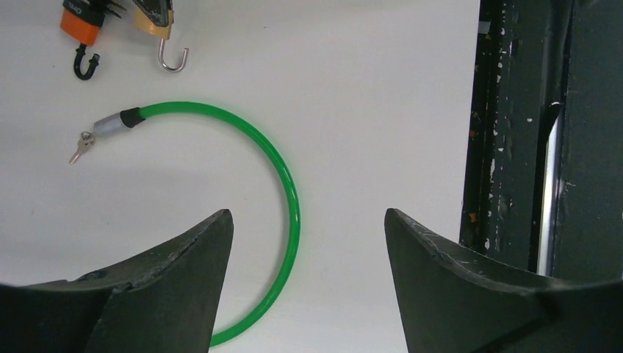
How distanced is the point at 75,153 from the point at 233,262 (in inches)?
9.81

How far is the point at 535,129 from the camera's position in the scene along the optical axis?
305mm

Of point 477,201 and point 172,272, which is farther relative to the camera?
point 477,201

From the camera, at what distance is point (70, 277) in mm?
400

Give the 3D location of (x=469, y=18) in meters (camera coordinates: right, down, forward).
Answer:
(0.159, -0.161, 0.318)

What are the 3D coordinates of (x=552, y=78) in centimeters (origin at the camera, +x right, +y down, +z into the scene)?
(23.0, -9.5, 30.1)

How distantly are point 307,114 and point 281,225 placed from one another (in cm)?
12.6

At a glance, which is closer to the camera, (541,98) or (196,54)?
(541,98)

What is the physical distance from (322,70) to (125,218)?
0.971ft

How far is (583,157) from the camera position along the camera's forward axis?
295 millimetres

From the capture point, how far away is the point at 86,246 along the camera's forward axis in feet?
1.296

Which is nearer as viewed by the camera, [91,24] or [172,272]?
[172,272]

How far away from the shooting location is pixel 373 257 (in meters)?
0.335

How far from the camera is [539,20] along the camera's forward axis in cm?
30.3

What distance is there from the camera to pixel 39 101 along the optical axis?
406 millimetres

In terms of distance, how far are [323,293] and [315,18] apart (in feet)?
0.985

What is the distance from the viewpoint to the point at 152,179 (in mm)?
378
